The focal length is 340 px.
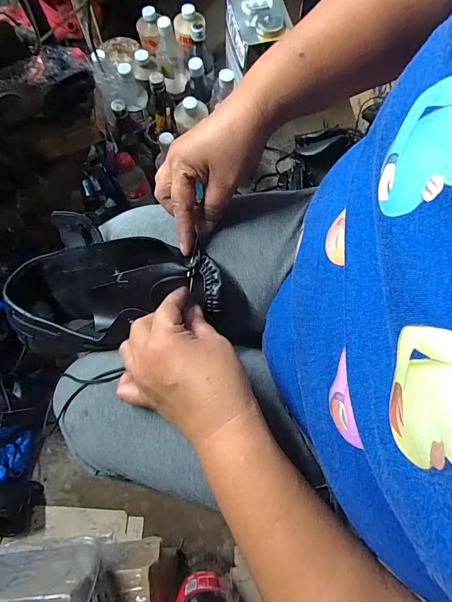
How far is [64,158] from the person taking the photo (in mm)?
526

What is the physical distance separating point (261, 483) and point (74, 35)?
115.5cm

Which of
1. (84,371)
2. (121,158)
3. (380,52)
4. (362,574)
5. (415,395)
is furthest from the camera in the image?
(121,158)

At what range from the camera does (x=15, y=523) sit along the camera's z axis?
0.611 meters

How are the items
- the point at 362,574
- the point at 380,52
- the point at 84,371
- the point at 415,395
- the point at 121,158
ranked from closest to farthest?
the point at 415,395 → the point at 362,574 → the point at 380,52 → the point at 84,371 → the point at 121,158

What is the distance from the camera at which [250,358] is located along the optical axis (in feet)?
1.086

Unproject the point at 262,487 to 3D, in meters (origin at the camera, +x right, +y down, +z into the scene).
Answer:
(0.022, 0.112, 0.204)

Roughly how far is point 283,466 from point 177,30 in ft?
3.167

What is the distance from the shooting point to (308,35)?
0.823 ft

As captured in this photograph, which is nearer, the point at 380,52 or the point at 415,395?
the point at 415,395

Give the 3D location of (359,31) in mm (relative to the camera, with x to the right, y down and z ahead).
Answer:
(96, -194, 245)

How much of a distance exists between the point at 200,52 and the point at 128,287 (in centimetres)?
71.2

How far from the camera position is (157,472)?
0.291m

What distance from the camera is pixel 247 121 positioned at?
10.53 inches

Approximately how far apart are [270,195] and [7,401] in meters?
0.538

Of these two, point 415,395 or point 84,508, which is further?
point 84,508

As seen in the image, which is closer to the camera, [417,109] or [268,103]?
[417,109]

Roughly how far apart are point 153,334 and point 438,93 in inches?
8.14

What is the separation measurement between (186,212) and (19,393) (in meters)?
0.493

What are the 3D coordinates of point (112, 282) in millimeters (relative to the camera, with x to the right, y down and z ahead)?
(-110, -18, 327)

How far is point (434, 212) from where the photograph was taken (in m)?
0.130

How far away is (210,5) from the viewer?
99.5 centimetres

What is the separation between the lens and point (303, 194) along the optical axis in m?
0.351
